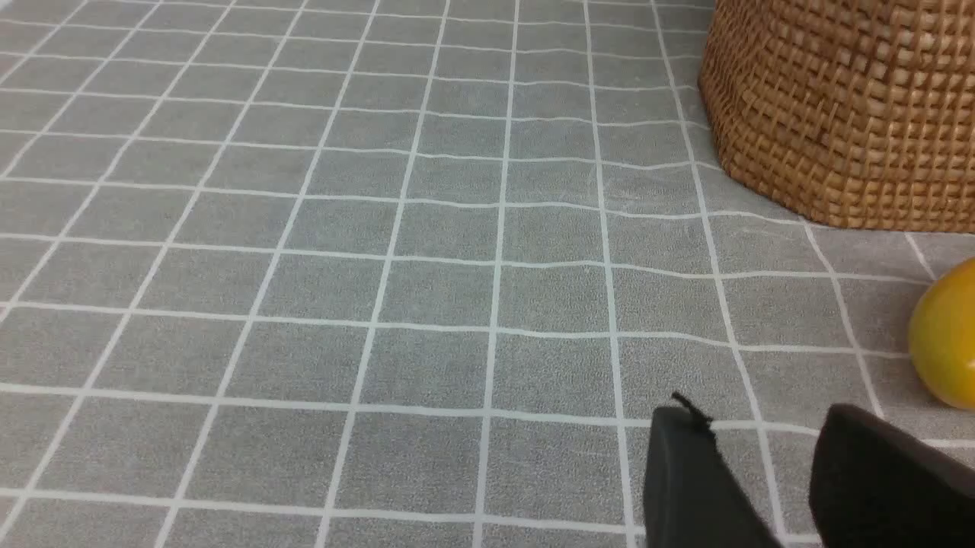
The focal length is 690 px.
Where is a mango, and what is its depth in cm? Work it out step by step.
Location: (947, 338)
Opposite edges: (941, 276), (941, 401)
Apparent size = 401 − 276 = 125 px
Physical size ≈ 4.5 cm
Distance from the camera = focal length × physical size ÷ apparent size = 690 × 4.5 ÷ 125 = 24.8 cm
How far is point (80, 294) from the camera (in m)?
0.28
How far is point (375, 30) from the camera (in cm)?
44.8
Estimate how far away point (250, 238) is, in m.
0.31
